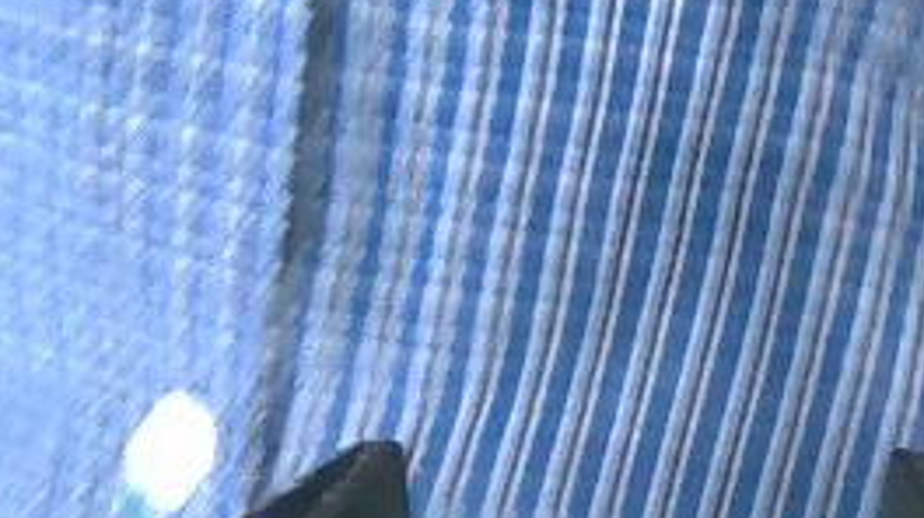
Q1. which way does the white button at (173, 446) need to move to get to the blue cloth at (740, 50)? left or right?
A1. right

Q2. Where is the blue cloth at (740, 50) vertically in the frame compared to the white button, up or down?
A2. up

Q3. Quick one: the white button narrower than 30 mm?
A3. yes

